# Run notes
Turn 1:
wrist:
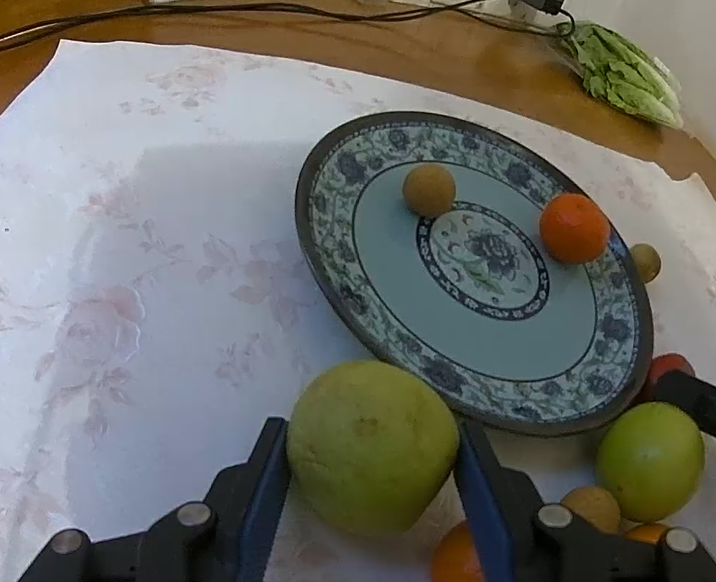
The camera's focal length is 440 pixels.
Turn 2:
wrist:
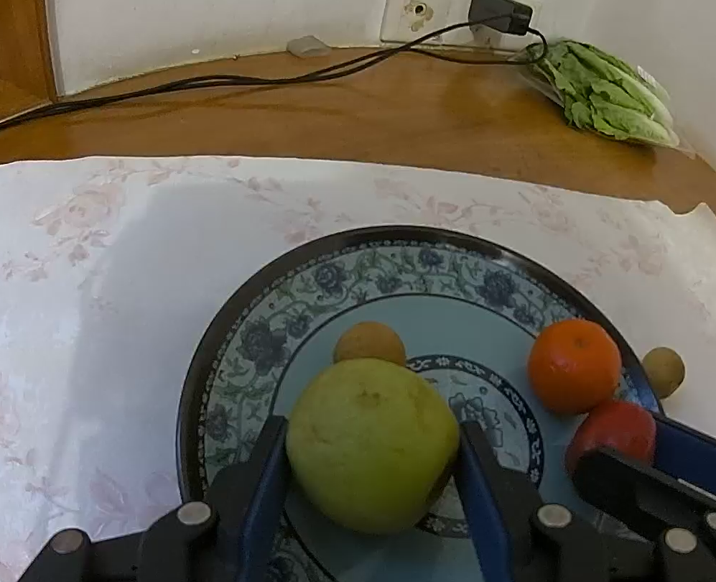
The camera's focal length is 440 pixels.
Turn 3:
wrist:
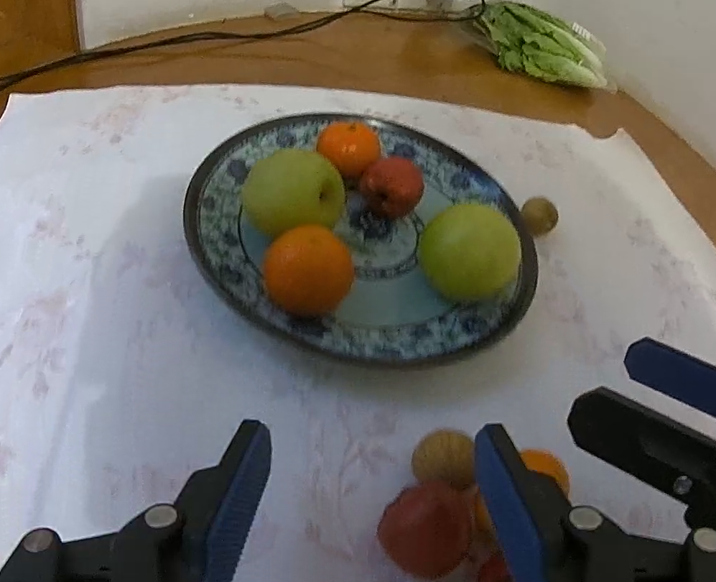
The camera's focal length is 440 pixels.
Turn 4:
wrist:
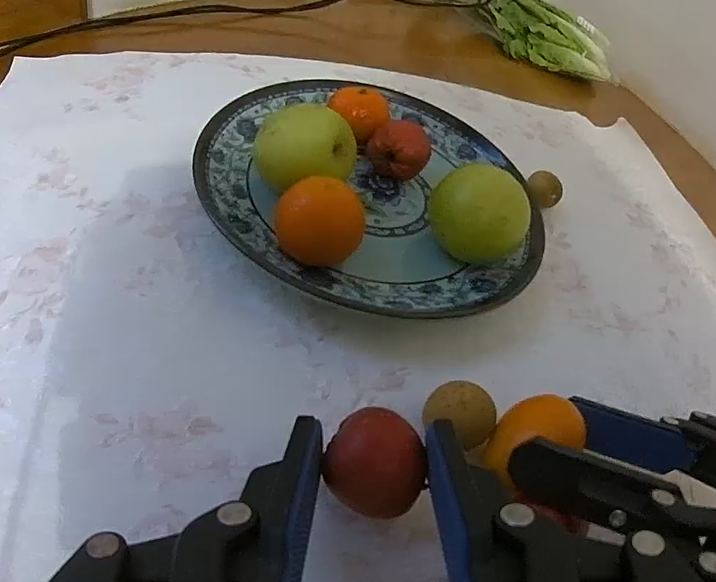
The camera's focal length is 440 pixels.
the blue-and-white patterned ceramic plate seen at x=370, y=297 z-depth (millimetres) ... 168
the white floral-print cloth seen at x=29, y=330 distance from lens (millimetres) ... 134
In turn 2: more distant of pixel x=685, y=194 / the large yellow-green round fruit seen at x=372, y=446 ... pixel x=685, y=194
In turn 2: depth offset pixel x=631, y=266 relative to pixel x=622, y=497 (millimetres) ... 136
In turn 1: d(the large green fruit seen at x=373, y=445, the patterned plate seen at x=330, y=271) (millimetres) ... 72
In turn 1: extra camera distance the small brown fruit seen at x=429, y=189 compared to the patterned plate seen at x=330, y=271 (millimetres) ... 31
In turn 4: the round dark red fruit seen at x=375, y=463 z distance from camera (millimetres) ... 106
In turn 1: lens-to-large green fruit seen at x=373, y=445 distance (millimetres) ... 92
